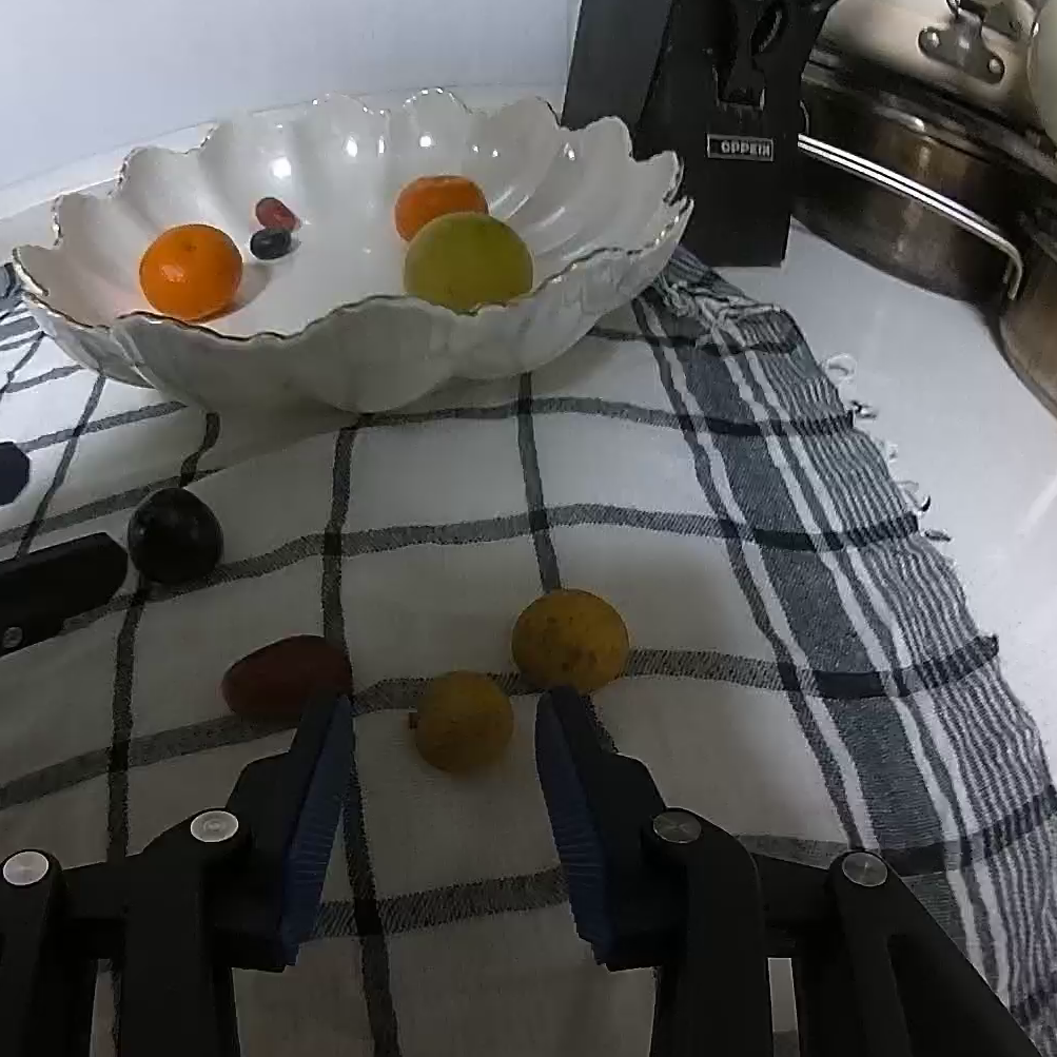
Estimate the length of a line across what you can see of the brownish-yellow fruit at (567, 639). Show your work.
Actual size ≈ 2.8 cm
Opposite edges: (513, 633), (629, 646)
Size in pixels = √((629 - 513)² + (646 - 633)²) = 117 px
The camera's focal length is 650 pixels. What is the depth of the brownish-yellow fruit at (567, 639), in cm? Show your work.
Distance from the camera = focal length × actual size / size in pixels = 650 × 2.8 / 117 = 15.6 cm
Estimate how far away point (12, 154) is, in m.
0.323
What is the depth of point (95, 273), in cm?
25.0
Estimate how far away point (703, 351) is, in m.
0.248
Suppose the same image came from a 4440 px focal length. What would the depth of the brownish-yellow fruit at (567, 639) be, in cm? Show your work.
Distance from the camera = focal length × actual size / size in pixels = 4440 × 2.8 / 117 = 106.3 cm
